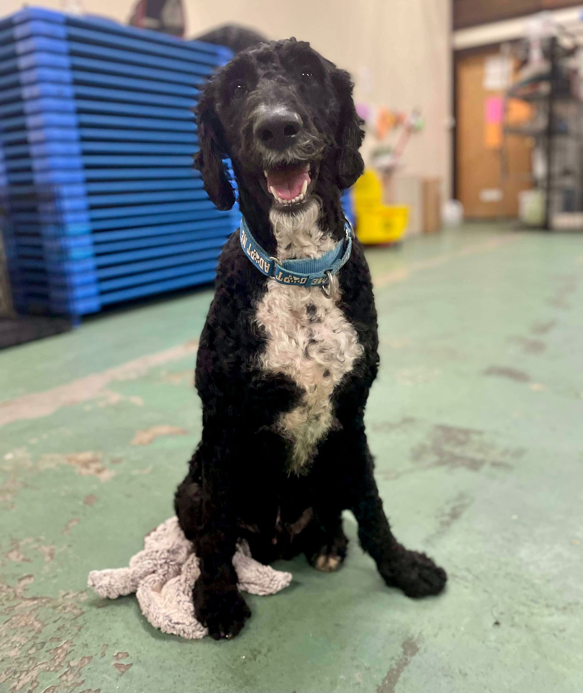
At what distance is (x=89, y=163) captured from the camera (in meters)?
3.22

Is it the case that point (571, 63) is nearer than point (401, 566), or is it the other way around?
point (401, 566)

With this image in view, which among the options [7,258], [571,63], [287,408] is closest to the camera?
[287,408]

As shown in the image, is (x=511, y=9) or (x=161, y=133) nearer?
(x=161, y=133)

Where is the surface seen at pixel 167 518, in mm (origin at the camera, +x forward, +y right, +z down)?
(1379, -306, 423)

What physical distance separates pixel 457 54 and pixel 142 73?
22.4ft

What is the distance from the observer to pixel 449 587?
1.12m

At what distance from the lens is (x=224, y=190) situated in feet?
3.15

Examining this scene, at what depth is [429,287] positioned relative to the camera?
3.97 m

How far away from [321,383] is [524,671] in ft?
1.87

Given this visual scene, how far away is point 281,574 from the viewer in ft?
3.72

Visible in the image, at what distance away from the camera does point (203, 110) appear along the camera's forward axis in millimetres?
920

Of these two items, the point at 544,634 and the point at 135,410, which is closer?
the point at 544,634

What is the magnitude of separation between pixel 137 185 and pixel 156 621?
9.77 ft

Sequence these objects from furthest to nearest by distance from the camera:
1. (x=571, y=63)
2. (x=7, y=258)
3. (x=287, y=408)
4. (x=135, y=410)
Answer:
(x=571, y=63) → (x=7, y=258) → (x=135, y=410) → (x=287, y=408)

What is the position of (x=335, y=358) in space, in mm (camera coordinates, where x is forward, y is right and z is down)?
(929, 72, 20)

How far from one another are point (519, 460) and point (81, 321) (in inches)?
104

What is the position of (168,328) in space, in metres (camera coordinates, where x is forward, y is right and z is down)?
(3.13, -0.68, -0.10)

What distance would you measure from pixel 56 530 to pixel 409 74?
7.65 metres

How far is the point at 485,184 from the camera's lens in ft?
28.8

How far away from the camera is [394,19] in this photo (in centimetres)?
707

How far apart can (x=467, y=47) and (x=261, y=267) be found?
9.17 m

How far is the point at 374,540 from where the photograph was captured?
43.9 inches
